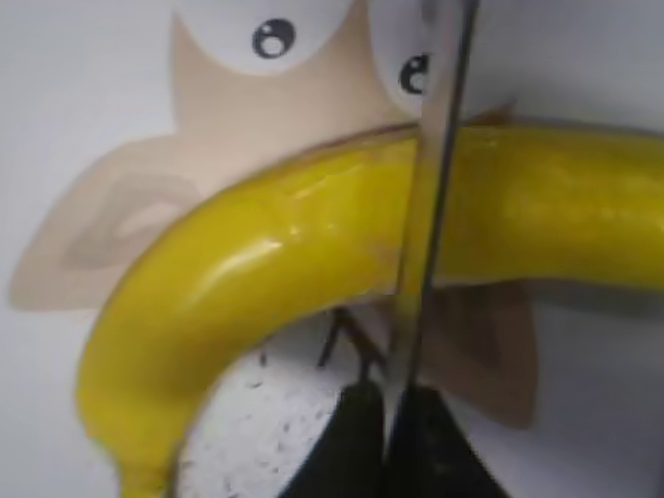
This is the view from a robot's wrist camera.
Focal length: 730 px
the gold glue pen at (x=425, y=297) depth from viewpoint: gold glue pen not visible
the banana at (x=271, y=249) camera distance: 16 centimetres
